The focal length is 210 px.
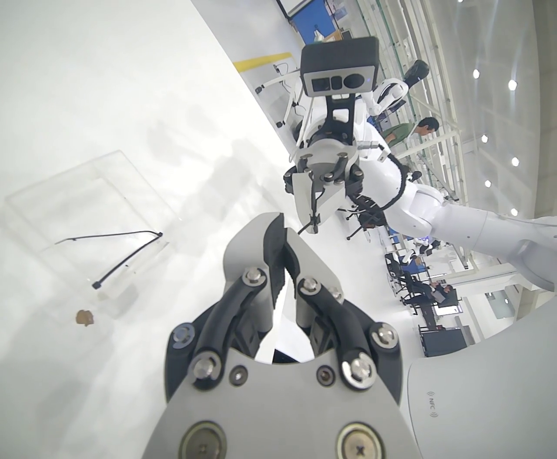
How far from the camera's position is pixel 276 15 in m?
3.64

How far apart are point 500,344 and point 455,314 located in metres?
5.66

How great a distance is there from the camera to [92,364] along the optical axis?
0.487 feet

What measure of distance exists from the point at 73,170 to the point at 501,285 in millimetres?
6826

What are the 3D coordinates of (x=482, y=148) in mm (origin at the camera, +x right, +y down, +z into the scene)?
(4729, -1939, 4616)

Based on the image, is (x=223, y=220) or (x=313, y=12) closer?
(x=223, y=220)

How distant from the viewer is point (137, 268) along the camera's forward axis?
0.655 feet

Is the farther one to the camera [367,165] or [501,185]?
[501,185]

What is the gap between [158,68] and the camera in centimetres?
29.2

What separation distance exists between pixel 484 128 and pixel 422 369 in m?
6.36

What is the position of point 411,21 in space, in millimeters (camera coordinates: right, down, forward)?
(2679, -4381, 3929)

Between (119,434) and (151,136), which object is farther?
(151,136)

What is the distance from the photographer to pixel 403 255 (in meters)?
4.81

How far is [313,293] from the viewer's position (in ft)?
0.28

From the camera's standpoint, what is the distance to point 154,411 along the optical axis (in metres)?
0.17

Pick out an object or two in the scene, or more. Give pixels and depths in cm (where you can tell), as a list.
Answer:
- black zip tie (313,217)
- small brown scrap (84,317): 15.5 cm
- clear tray (131,162)

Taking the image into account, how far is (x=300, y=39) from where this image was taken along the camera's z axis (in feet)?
14.25

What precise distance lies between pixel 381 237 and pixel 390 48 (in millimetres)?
4356
